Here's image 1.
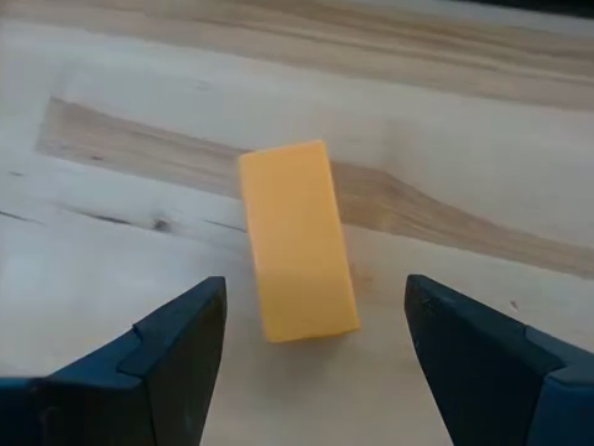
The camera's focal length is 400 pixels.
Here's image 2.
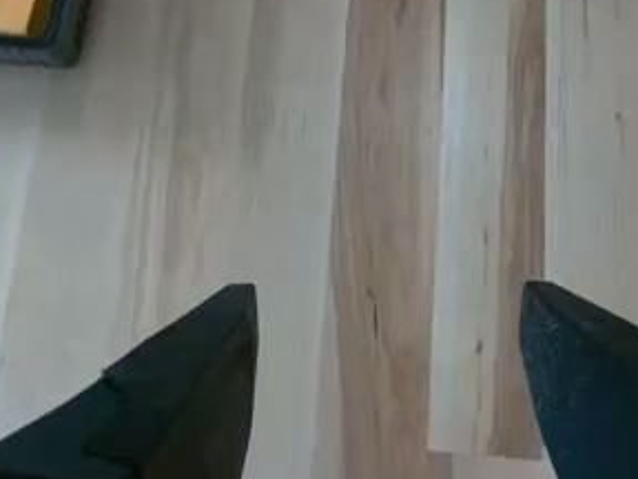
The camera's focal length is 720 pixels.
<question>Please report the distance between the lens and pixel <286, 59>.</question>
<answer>Approx. 32.0 centimetres.</answer>
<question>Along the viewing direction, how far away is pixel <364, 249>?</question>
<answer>Approx. 30.1 centimetres.</answer>
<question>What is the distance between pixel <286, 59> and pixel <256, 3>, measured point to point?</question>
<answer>Approx. 3.2 centimetres.</answer>
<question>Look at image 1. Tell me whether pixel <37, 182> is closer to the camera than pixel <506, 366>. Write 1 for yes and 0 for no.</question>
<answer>0</answer>
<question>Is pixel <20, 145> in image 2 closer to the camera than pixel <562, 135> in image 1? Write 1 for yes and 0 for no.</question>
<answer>0</answer>
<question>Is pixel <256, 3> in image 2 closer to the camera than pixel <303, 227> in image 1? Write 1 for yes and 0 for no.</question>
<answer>0</answer>
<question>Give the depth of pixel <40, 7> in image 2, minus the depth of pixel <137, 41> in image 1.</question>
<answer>13.4 centimetres.</answer>
